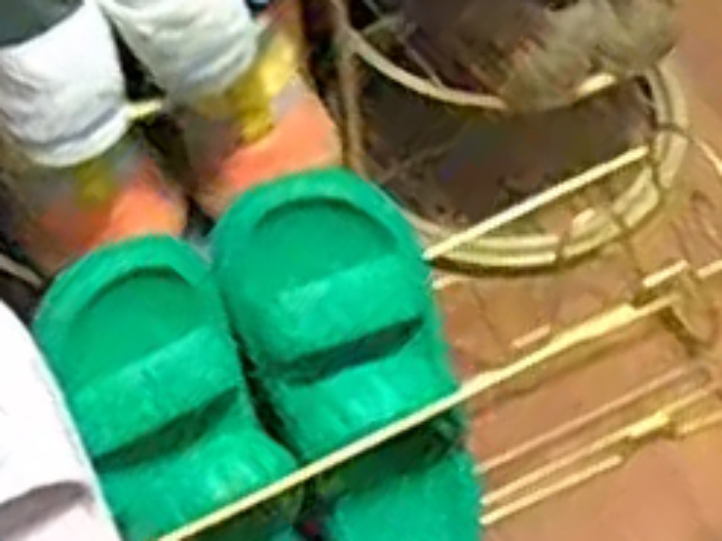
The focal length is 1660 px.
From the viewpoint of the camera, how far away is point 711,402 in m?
1.061

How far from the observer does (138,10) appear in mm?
784

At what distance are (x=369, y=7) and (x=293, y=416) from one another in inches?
10.56

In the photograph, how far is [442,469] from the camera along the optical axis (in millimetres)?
972

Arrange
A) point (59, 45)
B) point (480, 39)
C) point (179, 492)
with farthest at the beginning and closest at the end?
point (480, 39)
point (179, 492)
point (59, 45)

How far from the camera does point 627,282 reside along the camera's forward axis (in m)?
1.108

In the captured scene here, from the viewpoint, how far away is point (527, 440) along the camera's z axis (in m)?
1.072

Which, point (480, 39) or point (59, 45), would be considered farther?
point (480, 39)

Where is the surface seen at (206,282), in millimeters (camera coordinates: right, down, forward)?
(-83, 6, 902)

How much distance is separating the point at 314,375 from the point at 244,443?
0.057m

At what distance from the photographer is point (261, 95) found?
2.916 feet

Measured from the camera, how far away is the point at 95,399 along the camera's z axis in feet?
2.945

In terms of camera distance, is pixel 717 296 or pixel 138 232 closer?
pixel 138 232

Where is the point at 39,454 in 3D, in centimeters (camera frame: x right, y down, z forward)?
(-16.1, 9.2, 84.1)

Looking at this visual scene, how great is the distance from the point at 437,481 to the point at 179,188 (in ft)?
0.741

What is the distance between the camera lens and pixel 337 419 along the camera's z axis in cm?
90.6

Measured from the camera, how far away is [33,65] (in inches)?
30.58

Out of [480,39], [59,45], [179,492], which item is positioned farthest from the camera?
[480,39]

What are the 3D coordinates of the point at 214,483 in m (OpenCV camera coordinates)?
(-0.077, 0.113, 0.889)

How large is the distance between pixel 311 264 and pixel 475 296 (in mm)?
195

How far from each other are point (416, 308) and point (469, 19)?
0.632ft

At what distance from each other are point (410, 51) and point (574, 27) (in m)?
0.108
